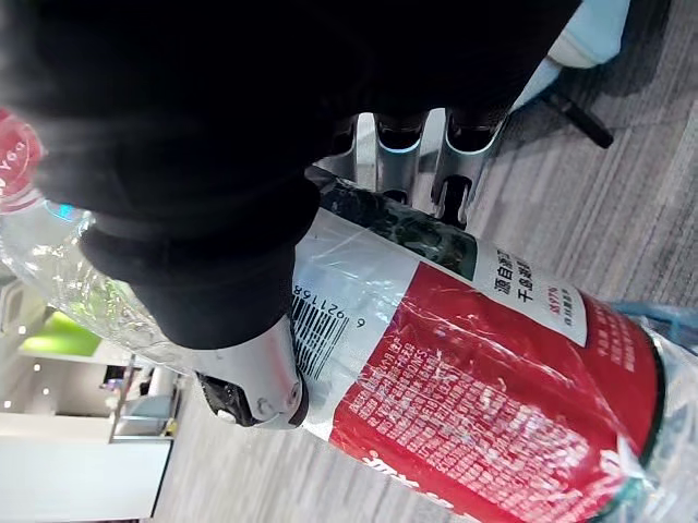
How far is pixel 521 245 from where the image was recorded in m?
0.610

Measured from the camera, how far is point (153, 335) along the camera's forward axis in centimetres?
9.6

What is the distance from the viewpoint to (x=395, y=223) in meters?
0.096

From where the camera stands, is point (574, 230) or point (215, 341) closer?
point (215, 341)

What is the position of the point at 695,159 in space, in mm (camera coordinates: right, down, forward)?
(462, -148, 418)

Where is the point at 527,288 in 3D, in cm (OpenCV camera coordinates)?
(5.1, 0.4, 9.0)

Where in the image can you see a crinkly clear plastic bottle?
[458, 382]

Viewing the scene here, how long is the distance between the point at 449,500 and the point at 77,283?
0.125 m

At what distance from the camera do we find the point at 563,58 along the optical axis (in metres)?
0.531

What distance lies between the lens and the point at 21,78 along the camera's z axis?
38 millimetres

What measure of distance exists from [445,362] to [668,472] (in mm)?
57

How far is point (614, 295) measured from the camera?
1.529 feet

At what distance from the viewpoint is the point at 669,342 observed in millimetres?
88

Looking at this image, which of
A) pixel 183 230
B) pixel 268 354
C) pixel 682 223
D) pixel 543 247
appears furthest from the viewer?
pixel 543 247

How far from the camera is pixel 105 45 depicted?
0.038 metres

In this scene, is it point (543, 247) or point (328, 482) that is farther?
point (328, 482)

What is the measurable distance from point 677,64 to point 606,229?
0.819ft

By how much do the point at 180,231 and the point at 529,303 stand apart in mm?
85
